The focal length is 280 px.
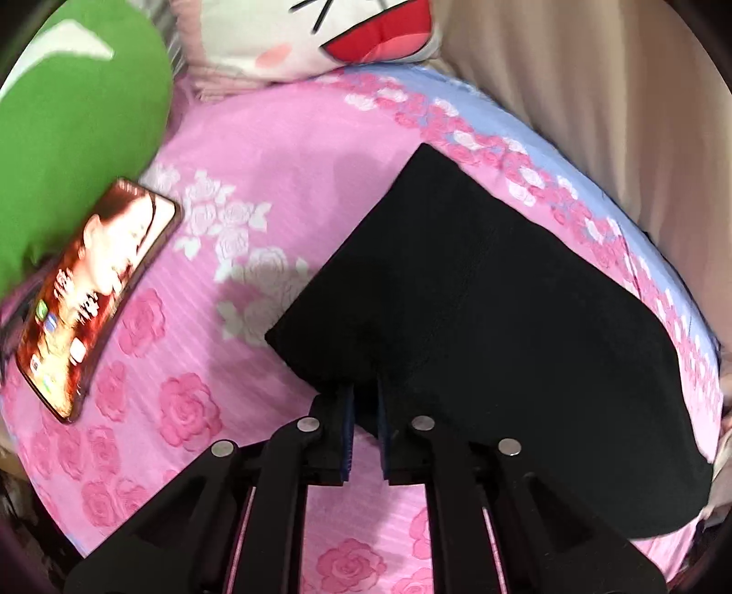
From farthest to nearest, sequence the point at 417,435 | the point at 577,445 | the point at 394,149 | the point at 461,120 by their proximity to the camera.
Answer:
the point at 461,120
the point at 394,149
the point at 577,445
the point at 417,435

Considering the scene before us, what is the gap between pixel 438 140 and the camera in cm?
25.3

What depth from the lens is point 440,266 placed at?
15.0 centimetres

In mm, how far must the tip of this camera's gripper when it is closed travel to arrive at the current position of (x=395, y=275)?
51

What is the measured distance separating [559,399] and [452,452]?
0.422ft

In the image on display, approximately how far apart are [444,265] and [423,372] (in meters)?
0.060

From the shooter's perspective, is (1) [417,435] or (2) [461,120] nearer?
(1) [417,435]

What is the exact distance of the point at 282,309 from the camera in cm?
14.5

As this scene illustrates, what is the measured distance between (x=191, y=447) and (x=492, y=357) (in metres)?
0.162

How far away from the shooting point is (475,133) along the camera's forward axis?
28.2 centimetres

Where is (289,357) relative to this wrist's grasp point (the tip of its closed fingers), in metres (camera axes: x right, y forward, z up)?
(-0.036, 0.002, 0.006)

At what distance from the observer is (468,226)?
0.162 m

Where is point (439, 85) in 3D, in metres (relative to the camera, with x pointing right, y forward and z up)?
(0.117, 0.331, 0.329)

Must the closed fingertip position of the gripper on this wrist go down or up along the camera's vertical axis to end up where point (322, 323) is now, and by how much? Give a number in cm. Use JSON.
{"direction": "up", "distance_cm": 2.3}

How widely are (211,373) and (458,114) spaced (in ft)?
1.259

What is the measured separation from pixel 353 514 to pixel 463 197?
0.637 ft

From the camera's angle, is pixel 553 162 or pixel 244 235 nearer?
pixel 244 235

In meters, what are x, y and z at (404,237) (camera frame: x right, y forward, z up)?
(0.022, 0.153, 0.034)

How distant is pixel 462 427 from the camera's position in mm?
122

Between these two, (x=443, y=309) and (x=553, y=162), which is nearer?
(x=443, y=309)

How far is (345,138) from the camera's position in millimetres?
219

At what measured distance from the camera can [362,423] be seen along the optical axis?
12.1 centimetres

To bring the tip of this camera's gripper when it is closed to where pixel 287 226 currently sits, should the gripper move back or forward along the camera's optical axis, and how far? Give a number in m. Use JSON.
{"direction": "forward", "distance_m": 0.036}

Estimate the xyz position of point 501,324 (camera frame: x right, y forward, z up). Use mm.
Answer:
(78, 147, -15)

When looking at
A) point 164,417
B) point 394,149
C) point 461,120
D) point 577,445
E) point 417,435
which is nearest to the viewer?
point 417,435

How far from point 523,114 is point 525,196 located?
0.222 metres

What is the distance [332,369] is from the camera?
0.123 meters
